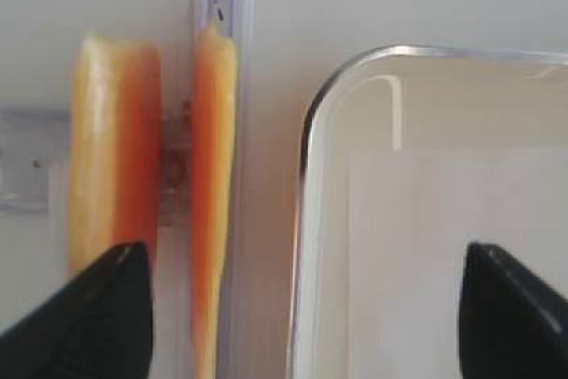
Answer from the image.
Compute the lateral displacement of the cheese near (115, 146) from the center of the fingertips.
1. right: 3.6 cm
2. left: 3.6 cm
2
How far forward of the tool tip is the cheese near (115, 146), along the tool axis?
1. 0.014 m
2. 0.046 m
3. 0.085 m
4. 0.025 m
1
